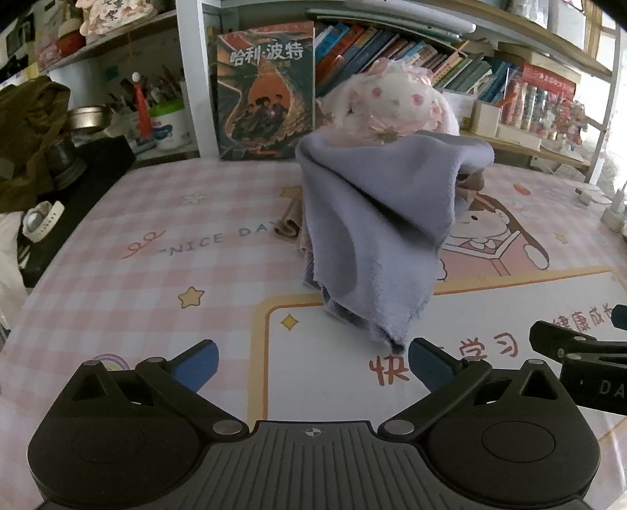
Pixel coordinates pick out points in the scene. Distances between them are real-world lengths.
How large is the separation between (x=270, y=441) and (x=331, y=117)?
464mm

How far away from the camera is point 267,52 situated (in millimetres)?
355

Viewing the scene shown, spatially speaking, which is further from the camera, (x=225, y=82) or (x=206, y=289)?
(x=225, y=82)

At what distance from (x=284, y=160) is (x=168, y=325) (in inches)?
12.82

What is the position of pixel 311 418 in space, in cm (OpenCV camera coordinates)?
(-0.2, 9.6, 17.5)

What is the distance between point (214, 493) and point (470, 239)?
342mm

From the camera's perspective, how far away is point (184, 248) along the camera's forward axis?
298mm

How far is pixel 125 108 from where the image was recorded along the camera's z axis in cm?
52.4

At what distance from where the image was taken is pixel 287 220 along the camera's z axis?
29.8cm

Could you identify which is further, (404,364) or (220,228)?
(220,228)

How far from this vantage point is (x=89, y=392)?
0.07 meters

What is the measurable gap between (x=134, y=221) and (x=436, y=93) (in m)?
0.48

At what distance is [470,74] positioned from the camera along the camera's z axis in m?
0.44

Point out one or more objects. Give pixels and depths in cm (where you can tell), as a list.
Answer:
- beige-brown garment [290,224]: 30.2 cm
- metal tin [86,118]: 41.3 cm
- pink checked desk mat [149,275]: 27.1 cm
- lilac-blue cloth [376,228]: 23.8 cm
- dark cloth [28,130]
- white plush toy [396,102]: 36.8 cm

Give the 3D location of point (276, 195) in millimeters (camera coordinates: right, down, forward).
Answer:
(-50, -98, 372)

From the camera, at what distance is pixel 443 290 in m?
0.25

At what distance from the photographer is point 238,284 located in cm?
26.1

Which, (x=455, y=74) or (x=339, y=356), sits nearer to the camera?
(x=339, y=356)
